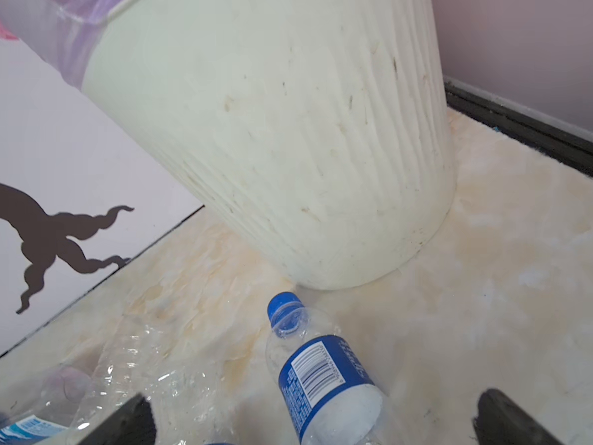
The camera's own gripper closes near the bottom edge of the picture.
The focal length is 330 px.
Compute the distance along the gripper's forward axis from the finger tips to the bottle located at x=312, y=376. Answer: 8.7 cm.
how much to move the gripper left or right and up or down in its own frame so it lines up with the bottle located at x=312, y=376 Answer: Left: 0.3 cm, down: 8.9 cm.
